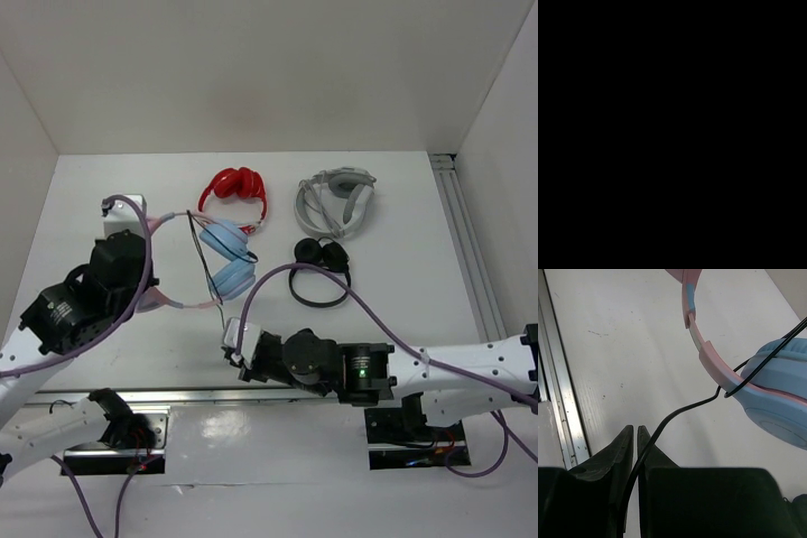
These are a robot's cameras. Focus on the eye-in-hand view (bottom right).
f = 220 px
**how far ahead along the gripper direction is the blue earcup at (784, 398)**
7 mm or so.

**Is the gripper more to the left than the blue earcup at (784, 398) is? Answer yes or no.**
yes

